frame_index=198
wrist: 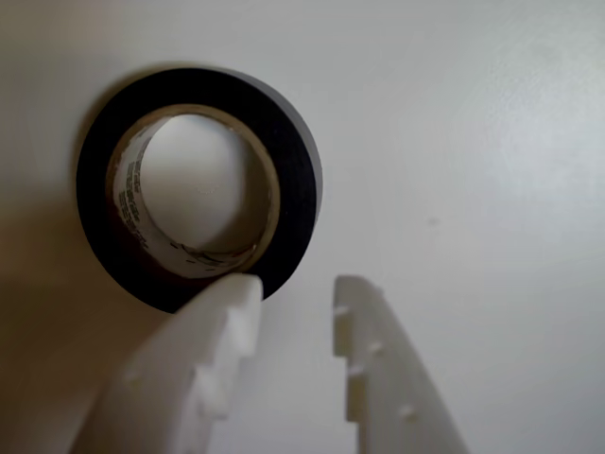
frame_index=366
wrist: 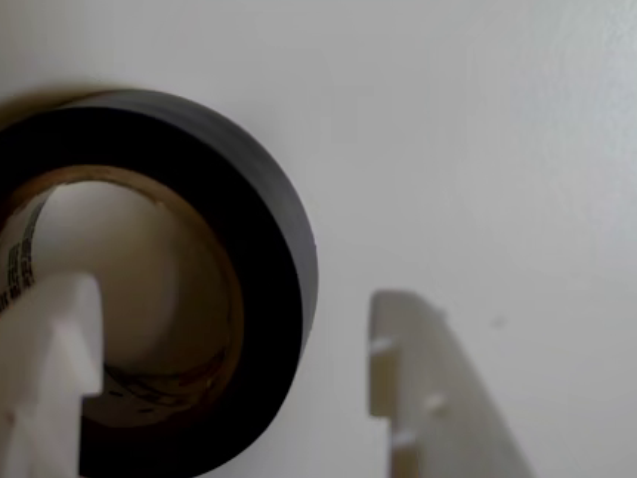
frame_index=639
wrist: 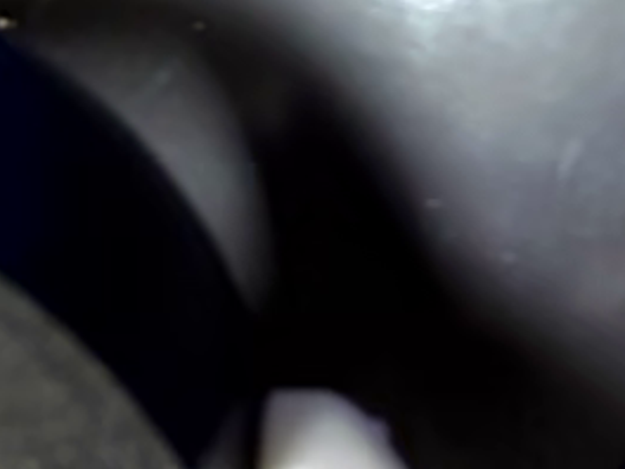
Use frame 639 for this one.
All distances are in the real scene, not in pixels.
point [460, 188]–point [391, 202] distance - 0.6 inches
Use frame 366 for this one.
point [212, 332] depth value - 5.2 inches
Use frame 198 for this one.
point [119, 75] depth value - 4.7 inches
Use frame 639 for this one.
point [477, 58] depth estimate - 5.4 inches
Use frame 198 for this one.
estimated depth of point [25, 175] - 5.1 inches
